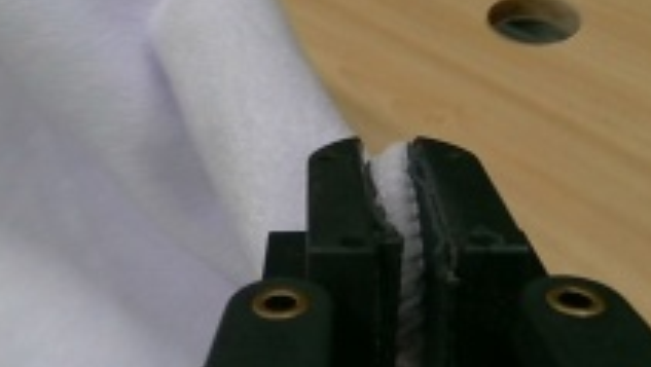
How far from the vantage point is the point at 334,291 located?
0.078m

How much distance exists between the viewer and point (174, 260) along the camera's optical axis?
272 millimetres

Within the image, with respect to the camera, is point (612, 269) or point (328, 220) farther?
point (612, 269)

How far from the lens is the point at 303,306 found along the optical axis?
0.070m

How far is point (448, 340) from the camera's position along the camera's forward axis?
0.258ft

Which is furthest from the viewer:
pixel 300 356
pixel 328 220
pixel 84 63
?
pixel 84 63

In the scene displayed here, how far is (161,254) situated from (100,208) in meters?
0.042

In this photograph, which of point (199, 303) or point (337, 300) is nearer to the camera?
point (337, 300)

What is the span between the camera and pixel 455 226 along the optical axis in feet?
0.265

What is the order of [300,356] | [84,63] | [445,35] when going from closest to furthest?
[300,356] → [84,63] → [445,35]

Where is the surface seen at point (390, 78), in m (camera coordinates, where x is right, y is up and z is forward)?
(0.033, 0.053, 0.337)

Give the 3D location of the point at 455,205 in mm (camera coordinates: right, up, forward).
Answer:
(17, -3, 86)

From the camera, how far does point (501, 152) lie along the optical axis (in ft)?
0.968

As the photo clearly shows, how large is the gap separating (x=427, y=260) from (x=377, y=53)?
0.898 feet

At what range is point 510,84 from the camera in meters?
0.325

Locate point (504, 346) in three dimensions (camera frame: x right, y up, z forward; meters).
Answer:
(0.021, -0.019, 0.078)

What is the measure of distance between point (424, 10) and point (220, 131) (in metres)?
0.261

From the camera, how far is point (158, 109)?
16.2 cm

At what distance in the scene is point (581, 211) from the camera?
26.9cm

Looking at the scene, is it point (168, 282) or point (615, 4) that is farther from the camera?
point (615, 4)

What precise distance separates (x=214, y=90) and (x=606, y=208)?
0.187 m

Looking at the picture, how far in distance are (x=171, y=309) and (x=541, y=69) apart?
0.691 feet

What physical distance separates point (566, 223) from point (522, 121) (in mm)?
61
